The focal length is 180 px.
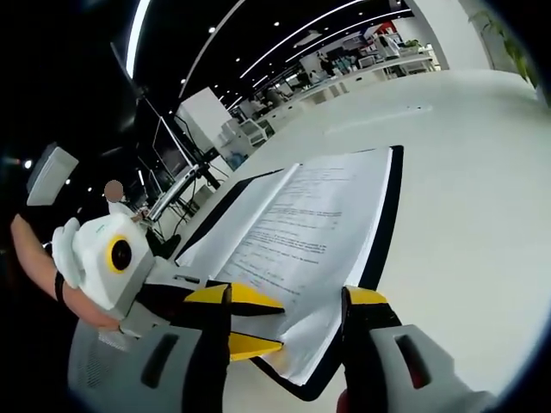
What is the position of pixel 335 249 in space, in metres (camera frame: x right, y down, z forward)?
(0.048, 0.036, 0.160)

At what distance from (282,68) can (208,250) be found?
597.3cm

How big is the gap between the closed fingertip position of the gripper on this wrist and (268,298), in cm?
2.7

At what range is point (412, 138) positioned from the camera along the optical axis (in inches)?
8.54

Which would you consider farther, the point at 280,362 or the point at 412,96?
the point at 412,96

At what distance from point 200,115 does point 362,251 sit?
4.85 m

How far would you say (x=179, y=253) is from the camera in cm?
44.1

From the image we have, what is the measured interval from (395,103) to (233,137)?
12.493ft

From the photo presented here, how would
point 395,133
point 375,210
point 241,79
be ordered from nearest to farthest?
point 375,210, point 395,133, point 241,79

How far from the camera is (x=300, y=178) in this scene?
0.30 m

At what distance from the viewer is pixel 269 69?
431.1cm

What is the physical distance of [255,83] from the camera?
14.775 ft

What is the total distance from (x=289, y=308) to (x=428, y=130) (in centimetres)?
32.4

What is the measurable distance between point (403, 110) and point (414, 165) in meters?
0.24

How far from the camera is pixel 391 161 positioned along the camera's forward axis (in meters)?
0.21

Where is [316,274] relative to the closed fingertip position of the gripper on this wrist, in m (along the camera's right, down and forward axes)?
(0.025, -0.006, 0.024)

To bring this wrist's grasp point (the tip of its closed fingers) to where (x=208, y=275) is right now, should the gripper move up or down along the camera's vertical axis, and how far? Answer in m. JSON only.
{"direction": "down", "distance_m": 0.039}

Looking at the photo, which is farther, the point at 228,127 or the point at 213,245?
the point at 228,127

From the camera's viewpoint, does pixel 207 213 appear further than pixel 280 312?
Yes

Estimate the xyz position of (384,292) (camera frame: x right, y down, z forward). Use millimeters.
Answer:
(76, 62, 111)

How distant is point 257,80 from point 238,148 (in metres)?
2.67

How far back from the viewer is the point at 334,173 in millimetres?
257

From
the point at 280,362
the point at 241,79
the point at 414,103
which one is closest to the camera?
the point at 280,362

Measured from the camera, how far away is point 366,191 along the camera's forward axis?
19.3 centimetres

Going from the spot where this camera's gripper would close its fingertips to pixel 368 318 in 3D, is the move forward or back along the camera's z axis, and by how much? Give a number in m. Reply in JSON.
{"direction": "back", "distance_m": 0.055}

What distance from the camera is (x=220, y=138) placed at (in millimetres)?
4044

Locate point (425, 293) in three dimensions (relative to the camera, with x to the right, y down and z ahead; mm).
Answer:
(101, 59, 88)
